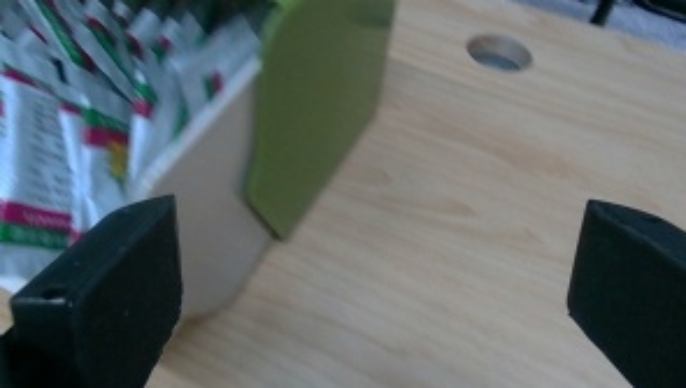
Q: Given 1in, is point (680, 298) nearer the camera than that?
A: No.
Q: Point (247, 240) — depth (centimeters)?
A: I'd say 21.4cm.
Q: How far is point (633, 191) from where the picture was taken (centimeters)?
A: 30.5cm, roughly.
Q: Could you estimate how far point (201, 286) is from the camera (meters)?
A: 0.190m, roughly.
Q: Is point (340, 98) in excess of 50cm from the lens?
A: No.
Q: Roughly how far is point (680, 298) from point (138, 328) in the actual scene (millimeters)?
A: Roughly 78mm.
